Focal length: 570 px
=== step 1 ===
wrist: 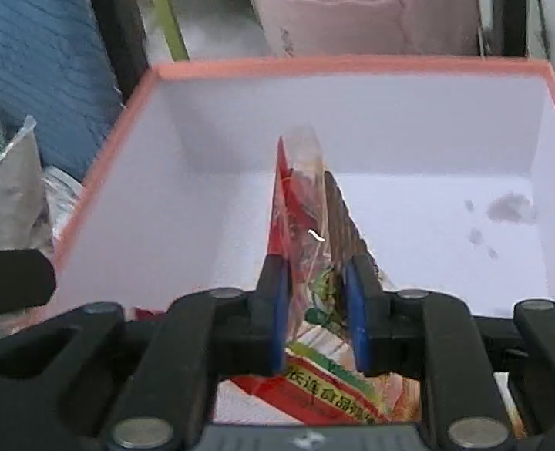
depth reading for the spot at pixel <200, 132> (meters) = 0.451
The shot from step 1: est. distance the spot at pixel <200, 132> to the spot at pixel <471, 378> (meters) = 0.401
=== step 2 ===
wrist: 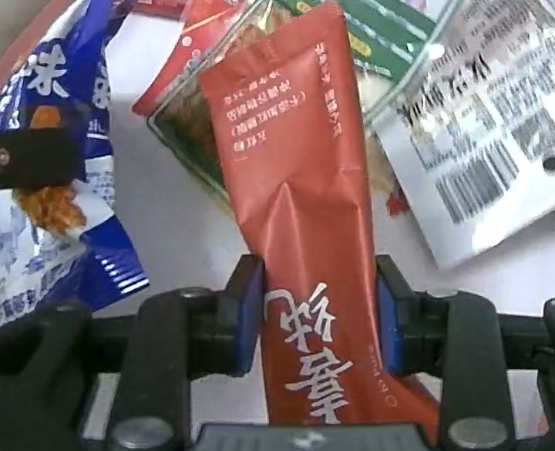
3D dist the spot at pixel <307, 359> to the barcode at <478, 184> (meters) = 0.117
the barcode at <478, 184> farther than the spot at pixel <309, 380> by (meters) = 0.084
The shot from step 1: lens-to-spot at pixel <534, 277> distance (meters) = 0.371
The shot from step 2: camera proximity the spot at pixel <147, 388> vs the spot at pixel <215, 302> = spot at pixel <147, 388>
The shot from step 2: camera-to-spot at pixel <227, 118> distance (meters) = 0.138
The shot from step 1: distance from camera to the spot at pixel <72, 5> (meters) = 0.367
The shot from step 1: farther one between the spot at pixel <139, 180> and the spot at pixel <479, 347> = spot at pixel <139, 180>
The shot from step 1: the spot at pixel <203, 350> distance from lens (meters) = 0.081
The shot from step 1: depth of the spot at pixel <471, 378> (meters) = 0.071
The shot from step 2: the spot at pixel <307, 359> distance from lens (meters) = 0.124
